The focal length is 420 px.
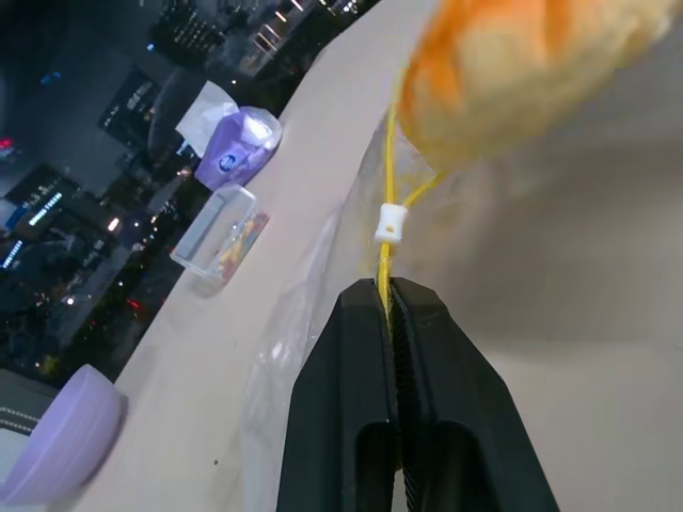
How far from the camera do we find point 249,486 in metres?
0.196

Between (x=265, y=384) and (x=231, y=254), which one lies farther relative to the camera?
(x=231, y=254)

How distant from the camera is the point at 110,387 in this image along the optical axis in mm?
404

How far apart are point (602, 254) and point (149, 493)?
0.295 m

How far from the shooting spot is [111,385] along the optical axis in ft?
1.339

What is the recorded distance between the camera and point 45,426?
1.357 ft

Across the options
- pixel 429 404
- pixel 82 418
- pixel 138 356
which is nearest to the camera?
pixel 429 404

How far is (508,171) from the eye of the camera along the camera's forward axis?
0.192m

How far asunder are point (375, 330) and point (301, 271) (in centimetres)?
21.5

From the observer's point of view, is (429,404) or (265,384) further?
(265,384)

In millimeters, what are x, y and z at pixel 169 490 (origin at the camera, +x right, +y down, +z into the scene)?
(-105, 139, 255)

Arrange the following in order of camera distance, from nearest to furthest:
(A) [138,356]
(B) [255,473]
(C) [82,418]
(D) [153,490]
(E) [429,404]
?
(E) [429,404], (B) [255,473], (D) [153,490], (C) [82,418], (A) [138,356]

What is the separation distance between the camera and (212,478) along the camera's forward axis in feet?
0.737

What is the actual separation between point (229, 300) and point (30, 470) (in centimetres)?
20.6

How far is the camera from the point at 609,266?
0.435 feet

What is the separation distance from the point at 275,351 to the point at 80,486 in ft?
0.937

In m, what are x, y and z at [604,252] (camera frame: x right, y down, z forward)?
(0.085, -0.003, 0.137)

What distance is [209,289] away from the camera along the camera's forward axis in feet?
1.457

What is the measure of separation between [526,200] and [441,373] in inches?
5.23

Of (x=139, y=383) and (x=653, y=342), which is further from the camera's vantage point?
(x=139, y=383)

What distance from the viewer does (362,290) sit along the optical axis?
8.6cm

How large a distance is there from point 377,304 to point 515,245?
0.106 metres

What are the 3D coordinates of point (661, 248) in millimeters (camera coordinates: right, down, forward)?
(94, -4, 124)
